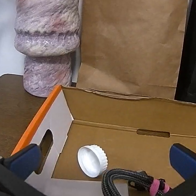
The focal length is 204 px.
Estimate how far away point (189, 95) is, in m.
0.356
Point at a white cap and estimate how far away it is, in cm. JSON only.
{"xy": [93, 159], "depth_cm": 24.0}
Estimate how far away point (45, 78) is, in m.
0.390
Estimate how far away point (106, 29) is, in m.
0.381
